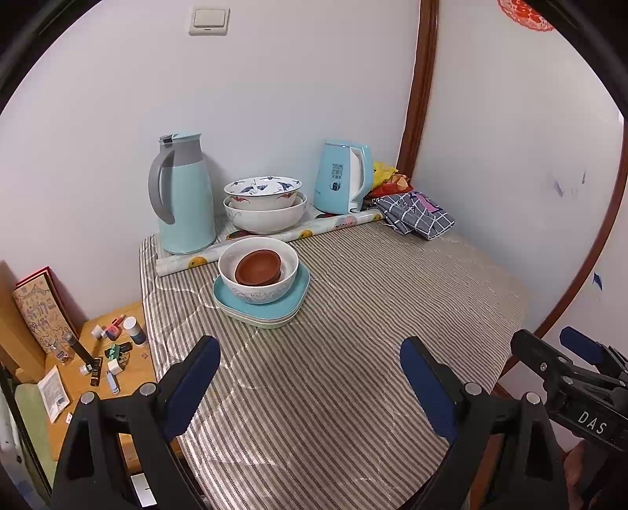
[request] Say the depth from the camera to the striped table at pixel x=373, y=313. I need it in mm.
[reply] 404mm
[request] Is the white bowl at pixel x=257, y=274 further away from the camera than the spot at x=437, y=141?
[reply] No
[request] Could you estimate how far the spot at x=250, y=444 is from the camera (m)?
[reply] 0.220m
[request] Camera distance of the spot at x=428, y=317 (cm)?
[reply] 40.7cm
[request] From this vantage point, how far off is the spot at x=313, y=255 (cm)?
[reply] 51.3cm
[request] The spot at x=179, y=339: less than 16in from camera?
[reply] Yes
